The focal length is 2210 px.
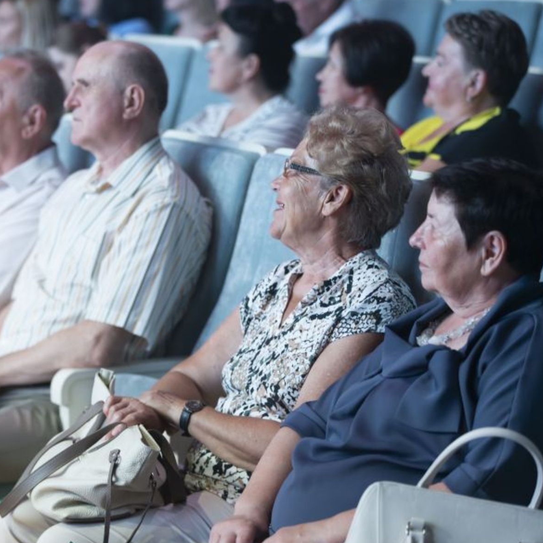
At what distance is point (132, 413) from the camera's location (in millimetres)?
4099

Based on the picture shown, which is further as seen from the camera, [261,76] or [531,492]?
[261,76]

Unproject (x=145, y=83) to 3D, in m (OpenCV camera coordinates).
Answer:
(-0.32, -0.47, 5.57)

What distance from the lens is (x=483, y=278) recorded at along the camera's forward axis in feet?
11.5

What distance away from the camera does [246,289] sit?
5.11m

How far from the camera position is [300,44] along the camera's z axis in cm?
1080

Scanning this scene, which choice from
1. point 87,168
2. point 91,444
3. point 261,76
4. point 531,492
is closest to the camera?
point 531,492

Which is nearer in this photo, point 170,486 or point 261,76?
point 170,486

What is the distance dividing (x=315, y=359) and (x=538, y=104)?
2764 millimetres

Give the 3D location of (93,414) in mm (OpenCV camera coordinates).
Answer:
(-333, 268, 4130)

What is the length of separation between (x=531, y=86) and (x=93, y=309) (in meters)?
2.07

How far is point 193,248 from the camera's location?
5275 millimetres

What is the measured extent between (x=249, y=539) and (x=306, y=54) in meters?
5.50

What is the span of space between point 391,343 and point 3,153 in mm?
2923

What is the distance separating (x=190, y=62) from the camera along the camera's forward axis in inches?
362

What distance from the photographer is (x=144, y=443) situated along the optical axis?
12.4 ft

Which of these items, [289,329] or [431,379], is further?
[289,329]

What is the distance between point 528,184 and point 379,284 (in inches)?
23.1

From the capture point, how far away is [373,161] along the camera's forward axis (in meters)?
4.16

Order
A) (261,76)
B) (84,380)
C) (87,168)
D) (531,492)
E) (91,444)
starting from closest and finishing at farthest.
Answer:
1. (531,492)
2. (91,444)
3. (84,380)
4. (87,168)
5. (261,76)

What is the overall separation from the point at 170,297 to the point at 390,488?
93.6 inches

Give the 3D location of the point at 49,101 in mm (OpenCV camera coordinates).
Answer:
(-639, -489, 6348)

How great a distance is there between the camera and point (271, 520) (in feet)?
11.9
